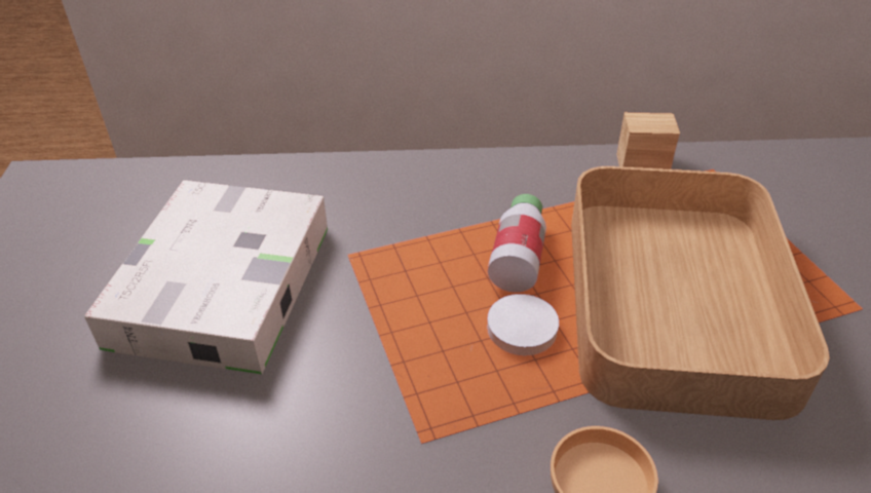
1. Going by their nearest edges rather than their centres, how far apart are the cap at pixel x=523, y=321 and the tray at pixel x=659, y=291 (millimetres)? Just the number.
17
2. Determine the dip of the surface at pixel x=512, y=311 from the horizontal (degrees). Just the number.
0
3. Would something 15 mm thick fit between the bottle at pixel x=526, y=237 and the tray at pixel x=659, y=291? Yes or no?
yes
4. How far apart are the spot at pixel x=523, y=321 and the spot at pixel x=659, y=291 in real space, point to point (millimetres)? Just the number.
133
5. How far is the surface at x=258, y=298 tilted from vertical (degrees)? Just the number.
90
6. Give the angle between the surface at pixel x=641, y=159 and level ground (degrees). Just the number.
90
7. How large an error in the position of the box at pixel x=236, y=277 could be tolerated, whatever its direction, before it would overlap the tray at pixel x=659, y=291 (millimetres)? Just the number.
236
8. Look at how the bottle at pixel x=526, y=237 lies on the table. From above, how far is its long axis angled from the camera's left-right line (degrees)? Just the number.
77
